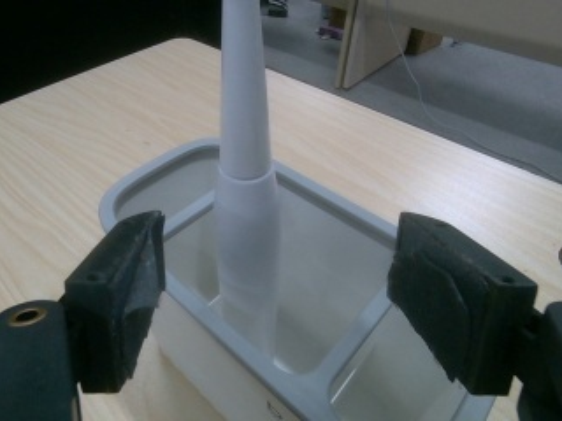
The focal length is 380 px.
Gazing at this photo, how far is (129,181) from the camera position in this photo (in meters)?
0.16

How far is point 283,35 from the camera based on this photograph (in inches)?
99.84

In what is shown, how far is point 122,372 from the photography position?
0.07 m

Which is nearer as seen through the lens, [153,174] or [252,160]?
[252,160]

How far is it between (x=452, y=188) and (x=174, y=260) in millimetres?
274

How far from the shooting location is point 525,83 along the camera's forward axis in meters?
2.16

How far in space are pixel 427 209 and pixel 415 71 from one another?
2119mm

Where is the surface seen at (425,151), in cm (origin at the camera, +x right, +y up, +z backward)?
(13.8, 5.7, -38.1)

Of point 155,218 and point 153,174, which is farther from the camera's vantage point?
point 153,174

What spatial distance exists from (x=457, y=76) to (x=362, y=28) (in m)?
0.69

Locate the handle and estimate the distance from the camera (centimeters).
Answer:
(246, 114), 9.8 centimeters

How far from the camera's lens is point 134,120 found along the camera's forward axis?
0.38 metres

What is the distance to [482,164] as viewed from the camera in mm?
374

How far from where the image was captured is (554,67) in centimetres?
231.1

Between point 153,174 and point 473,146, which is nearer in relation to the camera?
point 153,174

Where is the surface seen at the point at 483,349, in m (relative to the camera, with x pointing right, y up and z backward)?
(0.036, -0.025, -0.072)

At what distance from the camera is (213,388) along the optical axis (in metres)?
0.17

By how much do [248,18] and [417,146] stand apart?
330 mm
